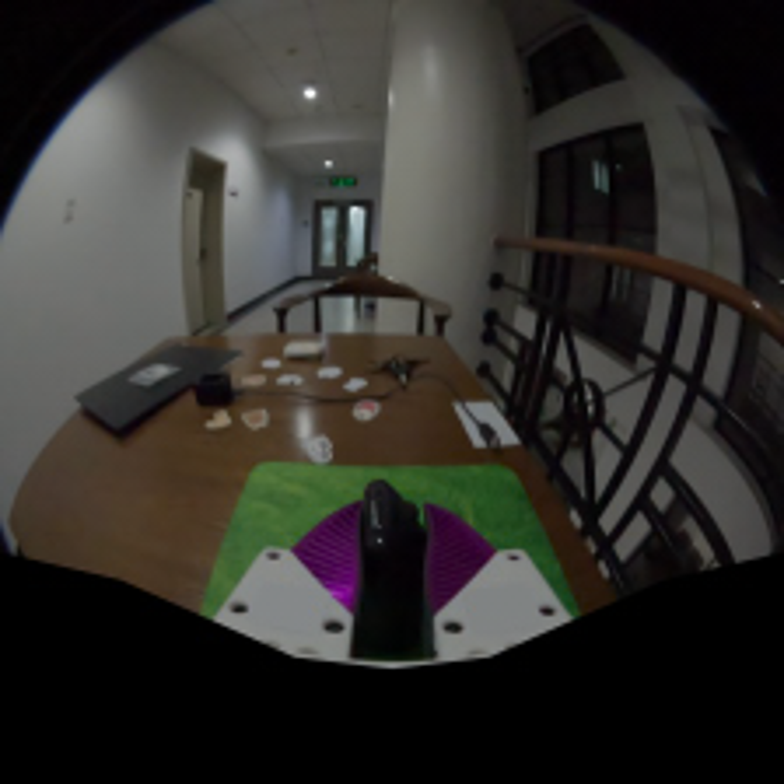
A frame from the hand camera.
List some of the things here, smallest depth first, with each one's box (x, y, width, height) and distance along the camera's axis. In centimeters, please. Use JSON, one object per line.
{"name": "green mat", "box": [203, 462, 375, 158], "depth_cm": 23.8}
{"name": "sticker", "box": [304, 434, 28, 28], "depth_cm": 31.0}
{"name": "sticker", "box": [206, 410, 25, 20], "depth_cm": 34.5}
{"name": "sticker", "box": [242, 410, 28, 20], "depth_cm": 35.3}
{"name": "small black box", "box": [196, 374, 38, 32], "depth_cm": 36.5}
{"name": "sticker", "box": [354, 399, 28, 21], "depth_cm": 38.5}
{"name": "white paper card", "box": [455, 402, 67, 46], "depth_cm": 40.3}
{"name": "sticker", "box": [130, 364, 48, 24], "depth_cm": 41.8}
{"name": "wooden chair", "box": [273, 273, 179, 63], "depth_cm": 122.6}

